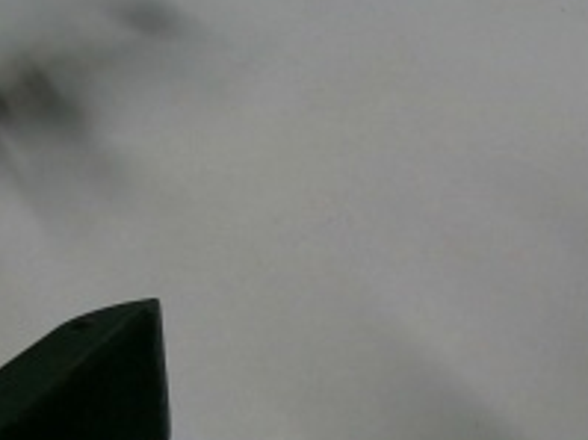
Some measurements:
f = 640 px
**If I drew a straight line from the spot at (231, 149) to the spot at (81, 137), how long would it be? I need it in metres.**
0.095

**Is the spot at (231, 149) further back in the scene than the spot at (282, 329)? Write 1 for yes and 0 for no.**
1

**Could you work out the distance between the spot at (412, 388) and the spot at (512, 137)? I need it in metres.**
0.097

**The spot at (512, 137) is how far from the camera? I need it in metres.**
0.218

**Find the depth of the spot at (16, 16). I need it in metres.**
0.464

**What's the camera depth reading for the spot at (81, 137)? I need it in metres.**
0.339

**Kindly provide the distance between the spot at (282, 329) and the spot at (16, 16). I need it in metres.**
0.348

